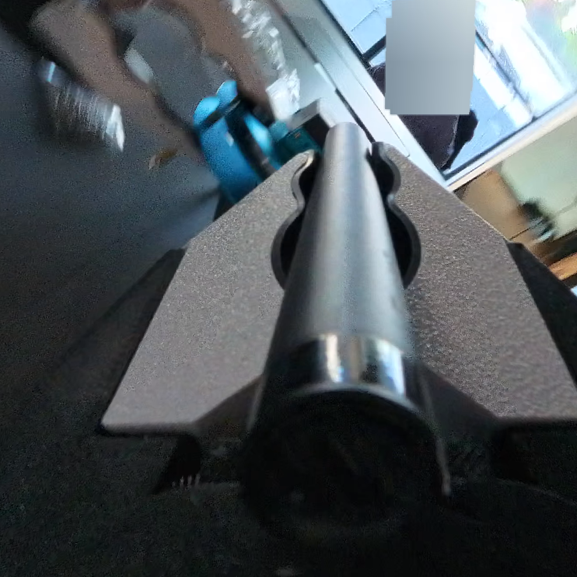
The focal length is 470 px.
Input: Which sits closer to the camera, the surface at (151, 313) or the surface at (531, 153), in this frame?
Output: surface at (151, 313)
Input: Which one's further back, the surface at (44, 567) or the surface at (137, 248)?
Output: surface at (137, 248)
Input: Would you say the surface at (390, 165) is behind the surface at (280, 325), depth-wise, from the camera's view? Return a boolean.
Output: True
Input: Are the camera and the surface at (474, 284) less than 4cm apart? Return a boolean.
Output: False
